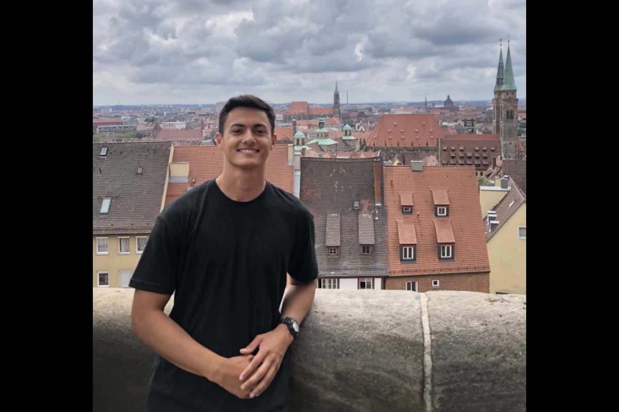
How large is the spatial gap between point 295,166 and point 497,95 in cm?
5322

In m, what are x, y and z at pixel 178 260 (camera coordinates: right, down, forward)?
(-0.25, 0.10, 1.23)

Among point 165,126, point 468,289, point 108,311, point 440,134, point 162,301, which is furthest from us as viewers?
point 440,134

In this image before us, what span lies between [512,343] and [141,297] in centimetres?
74

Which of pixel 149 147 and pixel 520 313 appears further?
pixel 149 147

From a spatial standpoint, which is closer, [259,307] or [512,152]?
[259,307]

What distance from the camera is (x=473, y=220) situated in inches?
631

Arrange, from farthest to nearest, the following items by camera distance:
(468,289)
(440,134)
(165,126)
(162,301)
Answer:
(440,134)
(165,126)
(468,289)
(162,301)

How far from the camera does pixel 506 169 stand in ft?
85.6

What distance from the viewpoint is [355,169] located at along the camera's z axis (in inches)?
660

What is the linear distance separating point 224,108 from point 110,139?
18391mm

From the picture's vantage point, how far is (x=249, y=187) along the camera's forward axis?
128 cm

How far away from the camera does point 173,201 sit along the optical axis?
133 cm

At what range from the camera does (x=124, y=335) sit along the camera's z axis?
1.42 metres

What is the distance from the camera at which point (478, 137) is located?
61875 mm

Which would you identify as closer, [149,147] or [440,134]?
[149,147]

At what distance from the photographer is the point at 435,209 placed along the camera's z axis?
16297 mm

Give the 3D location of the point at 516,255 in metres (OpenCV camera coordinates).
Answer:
(4.50, 1.08, 14.15)

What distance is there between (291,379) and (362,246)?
46.2 feet

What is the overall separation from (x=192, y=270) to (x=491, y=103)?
72.1 meters

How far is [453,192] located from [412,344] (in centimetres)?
1557

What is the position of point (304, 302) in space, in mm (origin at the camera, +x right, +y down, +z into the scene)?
(-11, 204, 1374)

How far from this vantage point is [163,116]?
795 inches
